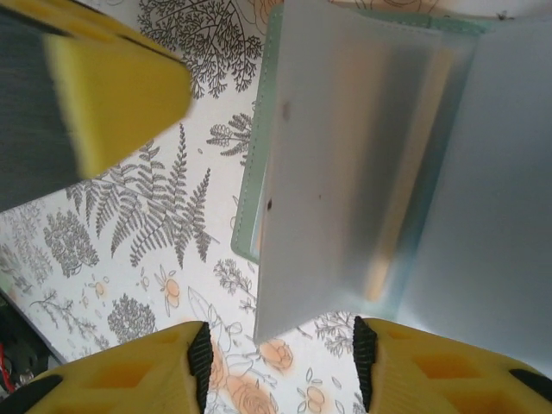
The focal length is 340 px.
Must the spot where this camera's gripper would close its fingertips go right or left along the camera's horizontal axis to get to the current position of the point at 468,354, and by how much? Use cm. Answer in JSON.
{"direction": "right", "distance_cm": 3.8}

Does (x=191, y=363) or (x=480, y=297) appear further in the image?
(x=480, y=297)

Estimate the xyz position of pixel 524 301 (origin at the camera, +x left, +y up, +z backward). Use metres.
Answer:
(-0.077, -0.030, -0.104)

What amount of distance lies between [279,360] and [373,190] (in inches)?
3.91

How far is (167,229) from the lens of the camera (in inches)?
7.49

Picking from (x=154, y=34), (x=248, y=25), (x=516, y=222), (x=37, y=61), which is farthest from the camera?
(x=154, y=34)

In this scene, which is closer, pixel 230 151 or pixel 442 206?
pixel 442 206

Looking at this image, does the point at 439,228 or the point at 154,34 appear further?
the point at 154,34

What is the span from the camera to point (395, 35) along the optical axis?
106mm

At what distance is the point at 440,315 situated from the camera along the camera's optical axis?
0.386 ft

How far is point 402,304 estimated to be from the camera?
12.5 centimetres

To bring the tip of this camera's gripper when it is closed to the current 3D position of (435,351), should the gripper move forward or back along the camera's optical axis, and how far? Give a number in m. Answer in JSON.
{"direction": "back", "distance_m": 0.023}

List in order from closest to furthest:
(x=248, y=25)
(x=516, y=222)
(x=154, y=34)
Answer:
(x=516, y=222), (x=248, y=25), (x=154, y=34)

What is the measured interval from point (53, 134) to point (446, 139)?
11.2 cm

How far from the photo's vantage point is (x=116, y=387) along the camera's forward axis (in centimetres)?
6.5

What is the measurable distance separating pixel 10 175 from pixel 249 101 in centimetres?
9.2

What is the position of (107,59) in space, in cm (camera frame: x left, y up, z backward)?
(4.1, 3.5, -7.9)

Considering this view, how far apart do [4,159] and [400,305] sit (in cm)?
12.9

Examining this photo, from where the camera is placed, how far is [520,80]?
3.79 inches

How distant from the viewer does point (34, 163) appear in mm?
82

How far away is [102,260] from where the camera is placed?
233 mm

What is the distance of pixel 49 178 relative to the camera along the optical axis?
86mm

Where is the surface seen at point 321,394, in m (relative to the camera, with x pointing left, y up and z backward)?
(-0.020, -0.086, -0.154)

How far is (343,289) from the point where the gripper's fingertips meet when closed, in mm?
41

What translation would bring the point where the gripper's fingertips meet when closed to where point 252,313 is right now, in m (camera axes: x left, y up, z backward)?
(0.014, -0.017, -0.074)

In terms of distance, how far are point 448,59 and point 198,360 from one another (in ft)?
0.357

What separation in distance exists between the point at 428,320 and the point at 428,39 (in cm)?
9.5
